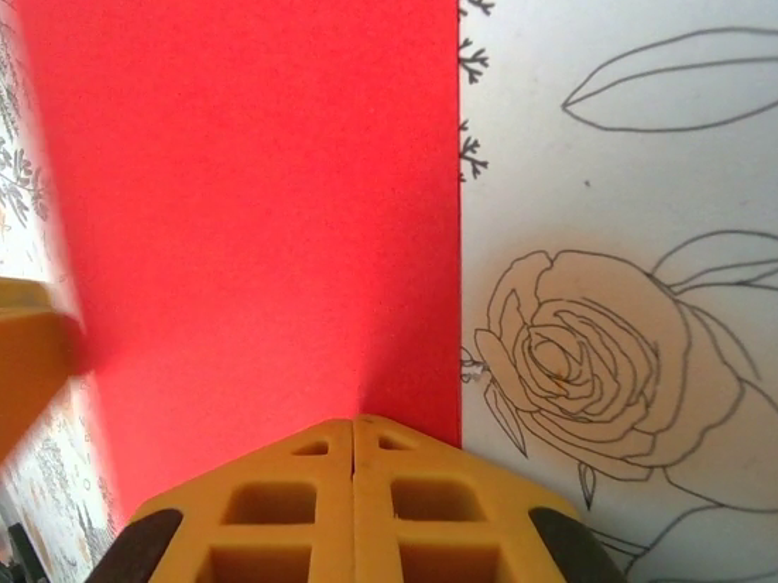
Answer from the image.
How much more forward travel do the fingers need to be level with the red sheet at (244, 67) in mm? Answer in JSON. -> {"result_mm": 27}
Camera view: the red sheet at (244, 67) left or right of the gripper? Answer in JSON. -> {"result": "left"}
